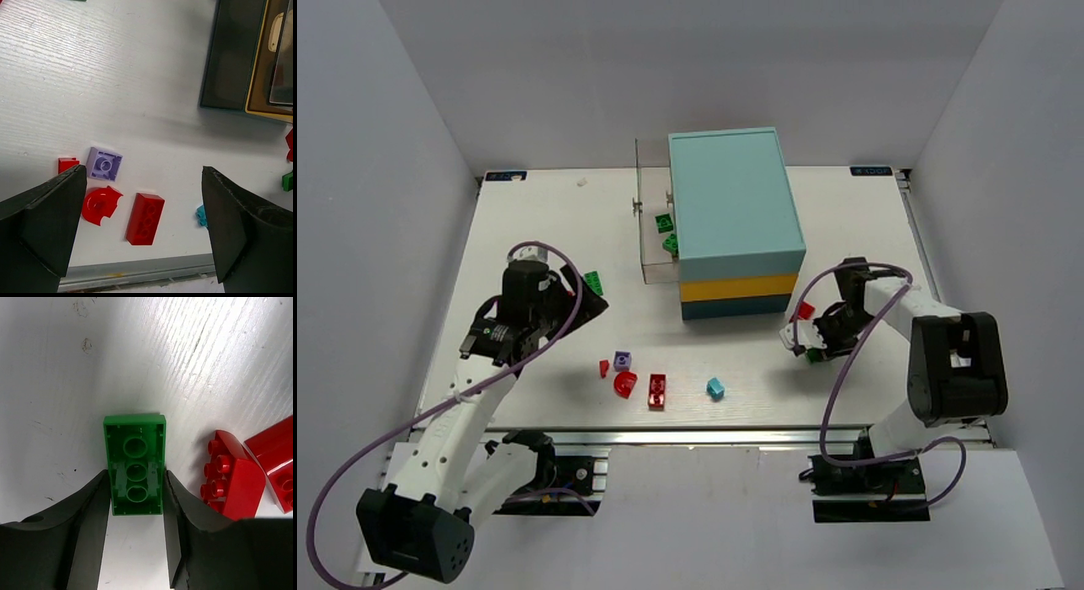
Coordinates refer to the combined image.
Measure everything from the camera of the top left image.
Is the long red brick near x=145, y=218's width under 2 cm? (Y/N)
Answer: N
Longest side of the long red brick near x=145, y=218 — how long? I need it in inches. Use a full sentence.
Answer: Tip to tip, the long red brick near x=145, y=218 measures about 3 in.
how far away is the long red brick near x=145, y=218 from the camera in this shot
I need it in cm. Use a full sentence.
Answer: Along the camera's viewing axis, the long red brick near x=145, y=218 is 33 cm out.
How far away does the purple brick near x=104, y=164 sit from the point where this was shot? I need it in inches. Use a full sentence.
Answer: The camera is separated from the purple brick near x=104, y=164 by 12 in.
